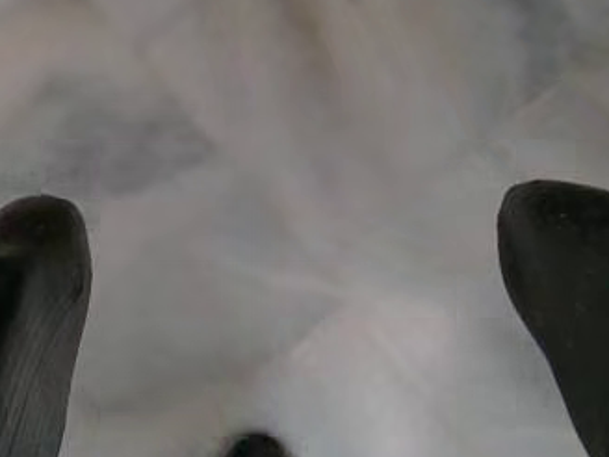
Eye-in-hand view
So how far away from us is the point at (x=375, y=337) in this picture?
66.8 centimeters.
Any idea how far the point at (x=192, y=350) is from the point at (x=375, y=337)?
15.9 centimeters.
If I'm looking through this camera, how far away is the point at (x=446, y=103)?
72.0 centimeters.
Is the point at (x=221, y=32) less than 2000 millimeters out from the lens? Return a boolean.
True
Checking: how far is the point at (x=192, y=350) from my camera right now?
65.6 centimeters.
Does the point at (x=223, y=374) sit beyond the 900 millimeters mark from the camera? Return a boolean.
False
